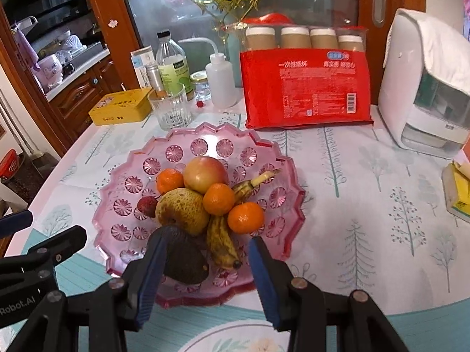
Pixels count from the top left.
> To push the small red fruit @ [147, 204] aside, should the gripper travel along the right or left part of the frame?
Left
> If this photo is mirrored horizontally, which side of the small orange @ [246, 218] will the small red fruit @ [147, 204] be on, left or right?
Right
